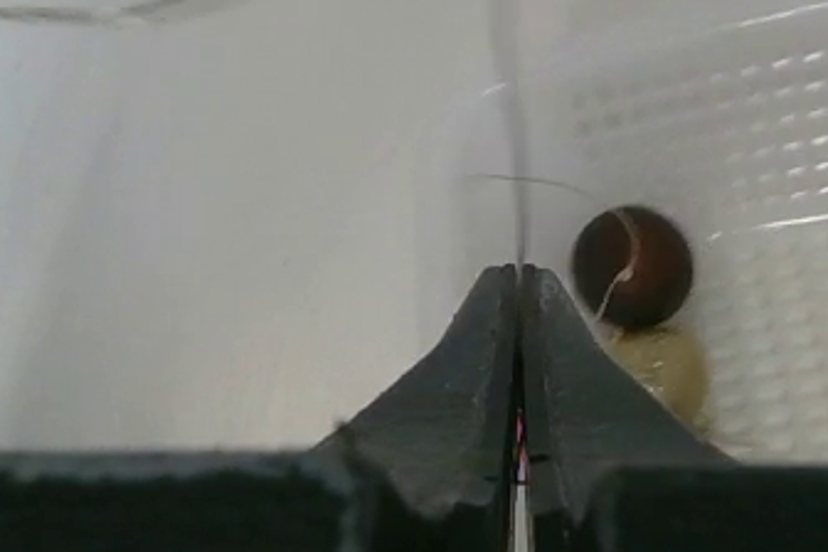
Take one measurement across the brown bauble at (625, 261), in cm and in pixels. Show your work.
Actual size: about 4.5 cm
Opposite edges: (588, 224), (676, 311)
Size in the image = sqrt((676 - 588)^2 + (311 - 224)^2) = 124 px
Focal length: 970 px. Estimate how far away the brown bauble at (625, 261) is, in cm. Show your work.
Distance = focal length * actual size / size in the image = 970 * 4.5 / 124 = 35.2 cm
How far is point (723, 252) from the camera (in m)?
0.389
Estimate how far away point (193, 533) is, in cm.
3.2
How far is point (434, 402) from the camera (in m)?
0.092
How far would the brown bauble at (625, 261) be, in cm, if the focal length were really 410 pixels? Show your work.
Distance = focal length * actual size / size in the image = 410 * 4.5 / 124 = 14.9 cm
